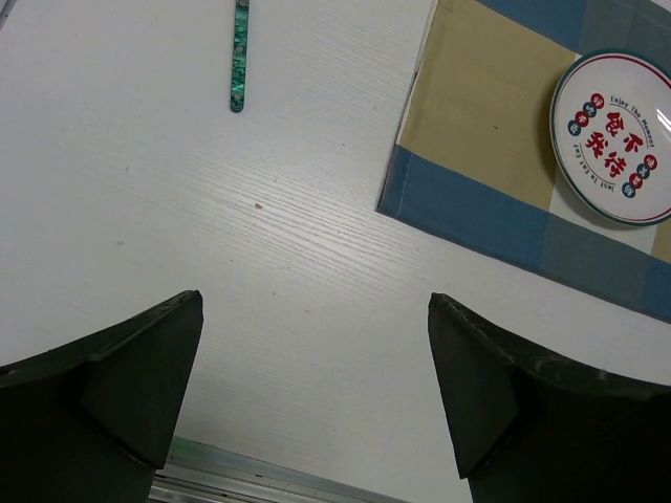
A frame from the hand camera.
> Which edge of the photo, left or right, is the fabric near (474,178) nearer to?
right
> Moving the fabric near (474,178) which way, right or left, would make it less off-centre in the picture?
left
